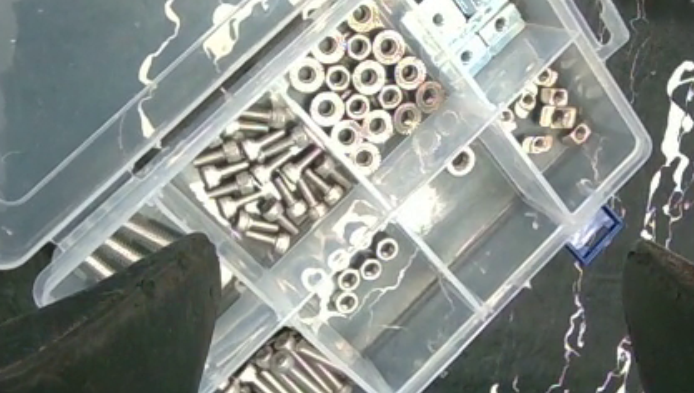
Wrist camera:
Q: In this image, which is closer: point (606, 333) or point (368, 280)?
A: Point (368, 280) is closer to the camera.
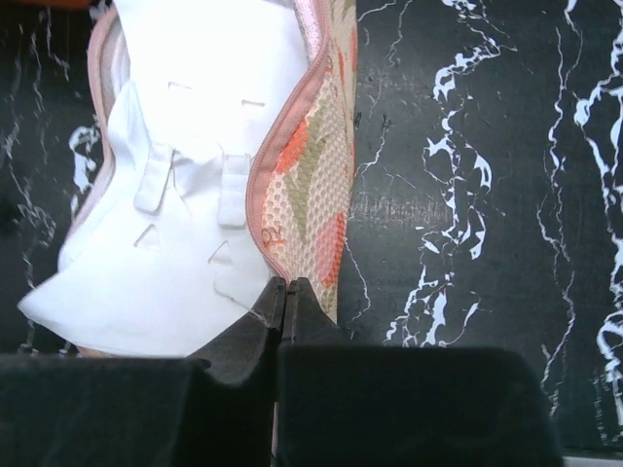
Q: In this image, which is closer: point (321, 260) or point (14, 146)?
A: Point (321, 260) is closer to the camera.
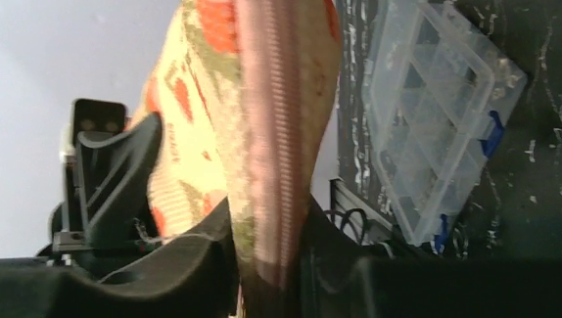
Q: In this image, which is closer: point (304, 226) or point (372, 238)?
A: Point (304, 226) is closer to the camera.
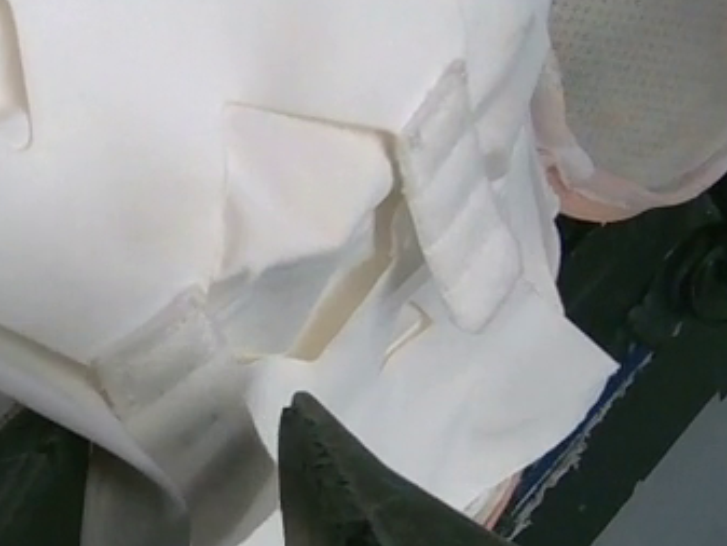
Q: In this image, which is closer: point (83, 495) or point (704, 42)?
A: Point (83, 495) is closer to the camera.
